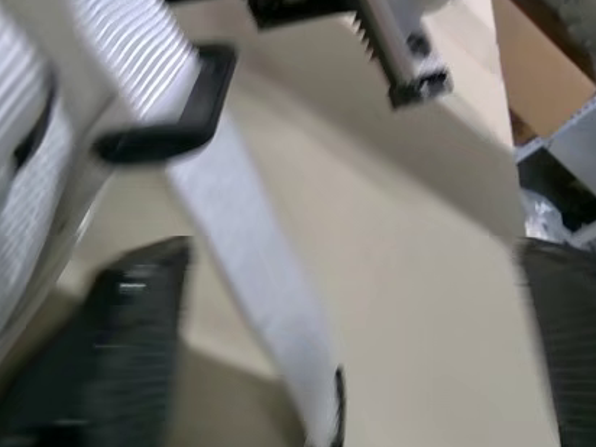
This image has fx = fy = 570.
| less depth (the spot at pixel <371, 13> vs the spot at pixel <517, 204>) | spot at pixel <371, 13> |
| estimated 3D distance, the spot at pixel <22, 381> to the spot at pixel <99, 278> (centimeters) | 2 |
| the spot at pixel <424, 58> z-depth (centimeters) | 12 |
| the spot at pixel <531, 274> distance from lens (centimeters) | 10 |
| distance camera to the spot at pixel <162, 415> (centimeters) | 9 |
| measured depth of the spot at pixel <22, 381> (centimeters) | 6 |
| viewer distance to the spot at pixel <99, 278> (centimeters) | 8 |
